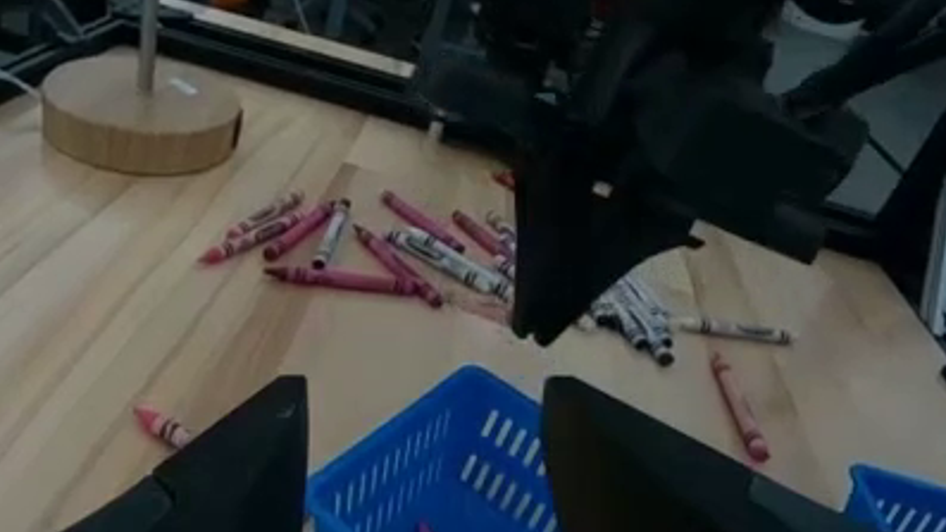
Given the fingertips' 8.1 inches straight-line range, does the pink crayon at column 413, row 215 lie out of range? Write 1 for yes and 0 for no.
1
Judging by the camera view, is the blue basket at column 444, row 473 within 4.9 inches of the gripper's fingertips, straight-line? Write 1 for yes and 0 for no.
0
